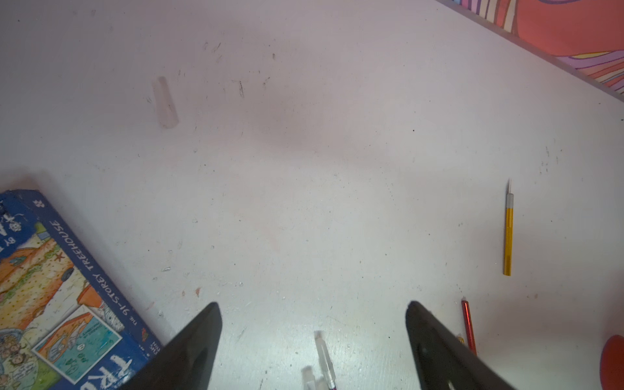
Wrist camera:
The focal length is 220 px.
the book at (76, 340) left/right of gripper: left
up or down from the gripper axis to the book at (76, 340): down
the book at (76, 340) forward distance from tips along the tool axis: 3.6 centimeters
